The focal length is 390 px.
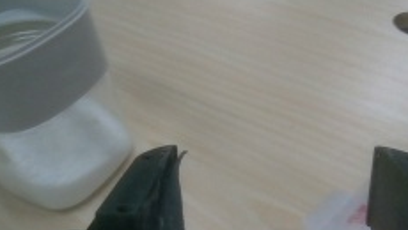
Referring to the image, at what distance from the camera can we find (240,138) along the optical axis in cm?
26.4

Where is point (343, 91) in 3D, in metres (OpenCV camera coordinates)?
(0.109, -0.019, 0.295)

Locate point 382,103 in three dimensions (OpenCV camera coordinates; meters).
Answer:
(0.135, -0.009, 0.281)

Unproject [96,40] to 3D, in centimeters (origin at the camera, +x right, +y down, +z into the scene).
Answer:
(-5.3, -3.7, 20.3)

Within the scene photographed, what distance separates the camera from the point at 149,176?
0.085 m

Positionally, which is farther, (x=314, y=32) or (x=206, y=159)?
(x=314, y=32)

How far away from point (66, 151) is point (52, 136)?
0.56 inches

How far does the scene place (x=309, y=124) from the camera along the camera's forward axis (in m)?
0.270

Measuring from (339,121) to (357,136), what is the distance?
0.060ft

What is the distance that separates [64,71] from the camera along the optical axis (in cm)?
18.5

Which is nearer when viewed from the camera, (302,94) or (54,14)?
(54,14)

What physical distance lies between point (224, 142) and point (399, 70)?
0.166 m

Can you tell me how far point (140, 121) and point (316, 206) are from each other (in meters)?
0.138

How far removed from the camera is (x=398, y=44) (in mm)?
336

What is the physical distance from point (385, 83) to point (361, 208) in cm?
17.3

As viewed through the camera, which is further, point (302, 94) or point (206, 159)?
point (302, 94)

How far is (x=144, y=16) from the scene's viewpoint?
0.401 m

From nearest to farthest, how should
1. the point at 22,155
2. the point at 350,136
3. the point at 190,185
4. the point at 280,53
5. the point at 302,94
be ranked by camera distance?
the point at 22,155 < the point at 190,185 < the point at 350,136 < the point at 302,94 < the point at 280,53

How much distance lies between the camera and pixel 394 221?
0.272 feet

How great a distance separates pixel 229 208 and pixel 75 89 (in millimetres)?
106

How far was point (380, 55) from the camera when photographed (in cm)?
32.6

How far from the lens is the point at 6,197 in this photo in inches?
9.58

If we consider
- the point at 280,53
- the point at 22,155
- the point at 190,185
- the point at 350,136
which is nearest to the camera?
the point at 22,155
